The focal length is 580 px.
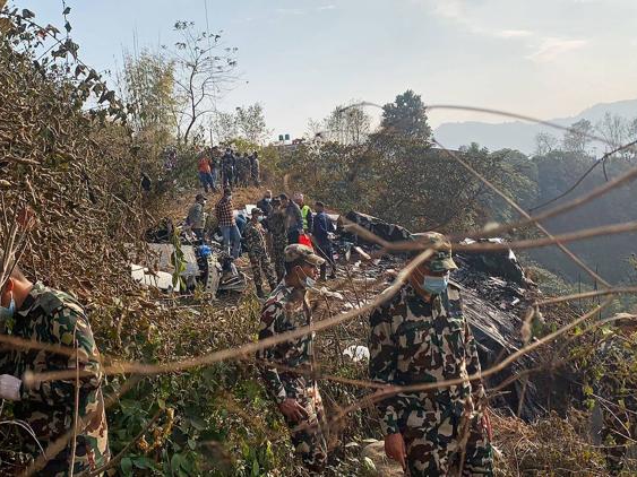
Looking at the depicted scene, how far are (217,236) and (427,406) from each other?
10522 mm

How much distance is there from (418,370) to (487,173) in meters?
14.5

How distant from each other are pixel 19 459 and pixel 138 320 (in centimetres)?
94

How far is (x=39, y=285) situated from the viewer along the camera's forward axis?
2230 millimetres

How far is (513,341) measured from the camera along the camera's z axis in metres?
8.40

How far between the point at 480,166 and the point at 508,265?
5213 mm

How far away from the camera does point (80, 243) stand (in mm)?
3466

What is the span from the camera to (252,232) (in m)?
8.44

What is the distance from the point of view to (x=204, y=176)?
1698 cm

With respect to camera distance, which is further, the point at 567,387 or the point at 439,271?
the point at 567,387

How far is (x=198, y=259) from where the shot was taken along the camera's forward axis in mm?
7763

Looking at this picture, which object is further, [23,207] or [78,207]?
[78,207]

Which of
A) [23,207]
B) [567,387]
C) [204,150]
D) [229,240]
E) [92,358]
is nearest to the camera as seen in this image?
[92,358]

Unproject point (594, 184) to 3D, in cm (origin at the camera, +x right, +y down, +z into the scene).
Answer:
(31, -6, 65)

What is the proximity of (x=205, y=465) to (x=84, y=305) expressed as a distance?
1133 mm

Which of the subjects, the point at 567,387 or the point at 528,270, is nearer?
the point at 567,387

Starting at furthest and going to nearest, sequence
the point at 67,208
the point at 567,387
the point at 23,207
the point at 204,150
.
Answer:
the point at 204,150
the point at 567,387
the point at 67,208
the point at 23,207

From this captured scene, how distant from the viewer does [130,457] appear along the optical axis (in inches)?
101

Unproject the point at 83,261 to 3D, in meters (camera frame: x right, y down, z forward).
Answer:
(-1.39, 0.14, 3.42)

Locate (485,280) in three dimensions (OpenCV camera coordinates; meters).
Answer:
(3.29, 0.83, 11.37)

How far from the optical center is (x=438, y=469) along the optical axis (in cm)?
279

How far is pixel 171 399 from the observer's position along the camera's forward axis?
3.01 metres

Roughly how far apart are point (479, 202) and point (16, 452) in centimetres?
1568
